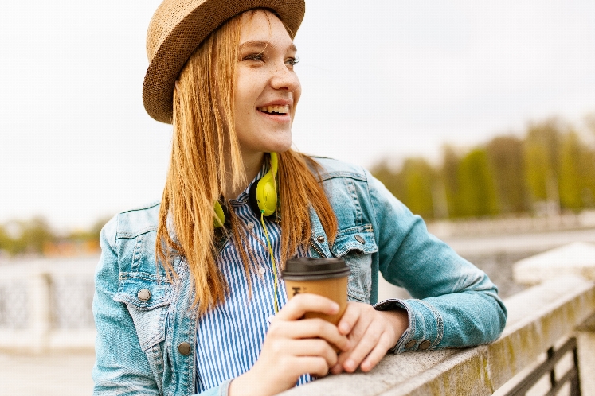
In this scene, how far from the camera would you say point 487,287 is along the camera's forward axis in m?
1.71

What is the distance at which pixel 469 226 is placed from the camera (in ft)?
163

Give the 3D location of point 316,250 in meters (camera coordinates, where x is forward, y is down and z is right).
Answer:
(1.62, 0.14, 0.05)

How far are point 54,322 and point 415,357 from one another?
32.6ft

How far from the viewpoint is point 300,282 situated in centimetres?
106

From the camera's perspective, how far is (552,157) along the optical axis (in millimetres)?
46148

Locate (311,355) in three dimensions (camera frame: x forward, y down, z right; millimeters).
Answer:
(1104, 287, 25)

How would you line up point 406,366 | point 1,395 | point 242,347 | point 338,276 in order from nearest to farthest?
point 338,276
point 406,366
point 242,347
point 1,395

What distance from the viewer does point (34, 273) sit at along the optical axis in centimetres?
992

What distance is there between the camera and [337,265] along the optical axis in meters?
1.07

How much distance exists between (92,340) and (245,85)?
8.72m

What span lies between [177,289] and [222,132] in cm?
42

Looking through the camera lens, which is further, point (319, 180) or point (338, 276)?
point (319, 180)

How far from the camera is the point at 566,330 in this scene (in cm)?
253

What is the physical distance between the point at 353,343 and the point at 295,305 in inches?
7.7

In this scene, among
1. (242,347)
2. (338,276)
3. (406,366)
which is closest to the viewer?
(338,276)

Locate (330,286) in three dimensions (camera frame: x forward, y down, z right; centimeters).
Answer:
(108, 16, 6)

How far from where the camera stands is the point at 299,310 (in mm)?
1071

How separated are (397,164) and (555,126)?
1788 centimetres

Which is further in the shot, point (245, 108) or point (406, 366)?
point (245, 108)

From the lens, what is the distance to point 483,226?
49.0 meters

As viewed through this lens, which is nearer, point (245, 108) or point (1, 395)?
point (245, 108)

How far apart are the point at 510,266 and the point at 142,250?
1361 centimetres
